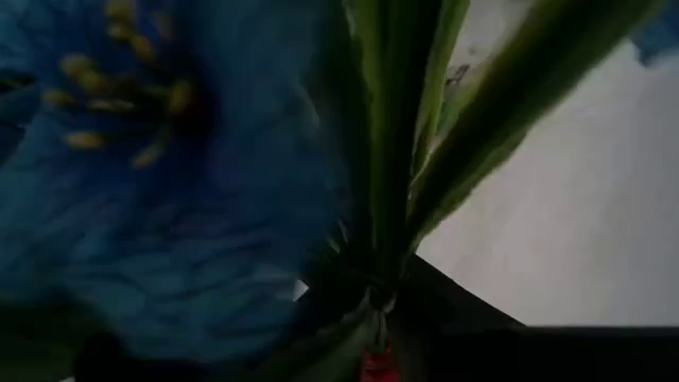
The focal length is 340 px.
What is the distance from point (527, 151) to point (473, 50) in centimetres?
20.0

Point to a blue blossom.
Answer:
(159, 159)

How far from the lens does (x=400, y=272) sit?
8.5 centimetres

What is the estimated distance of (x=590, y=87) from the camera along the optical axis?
0.373 metres

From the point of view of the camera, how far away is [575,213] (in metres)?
0.295

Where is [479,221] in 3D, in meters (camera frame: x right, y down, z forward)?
(0.128, 0.027, 0.322)

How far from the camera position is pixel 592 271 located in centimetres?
26.5

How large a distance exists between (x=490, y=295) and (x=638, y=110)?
9.51 inches

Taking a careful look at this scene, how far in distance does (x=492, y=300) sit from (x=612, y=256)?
0.322 feet

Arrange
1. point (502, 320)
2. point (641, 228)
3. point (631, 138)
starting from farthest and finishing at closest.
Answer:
1. point (631, 138)
2. point (641, 228)
3. point (502, 320)

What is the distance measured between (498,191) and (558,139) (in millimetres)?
86

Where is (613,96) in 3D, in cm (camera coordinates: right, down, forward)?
(28.4, -10.1, 35.5)

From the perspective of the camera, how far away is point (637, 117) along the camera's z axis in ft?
1.080

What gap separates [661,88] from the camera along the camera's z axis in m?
0.340

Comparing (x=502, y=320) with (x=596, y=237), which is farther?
(x=596, y=237)

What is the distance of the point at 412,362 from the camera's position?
2.98 inches

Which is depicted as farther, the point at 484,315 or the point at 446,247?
the point at 446,247

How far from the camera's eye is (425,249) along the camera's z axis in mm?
326
